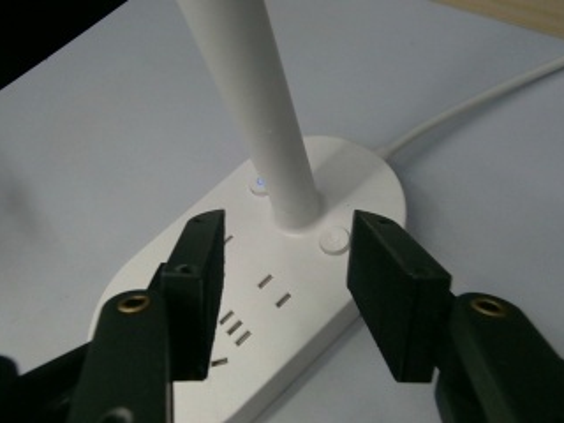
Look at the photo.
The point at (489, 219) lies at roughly 0.20 meters from the camera.
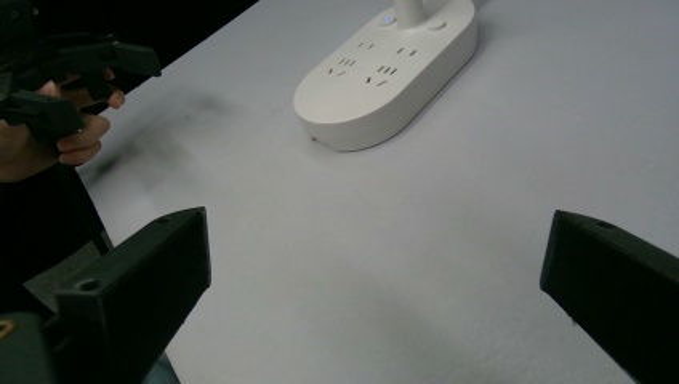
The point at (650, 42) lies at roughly 0.23 meters from the camera.
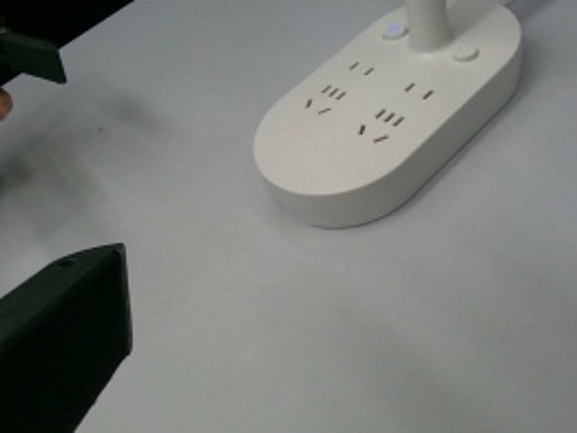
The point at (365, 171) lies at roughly 0.24 meters from the camera.
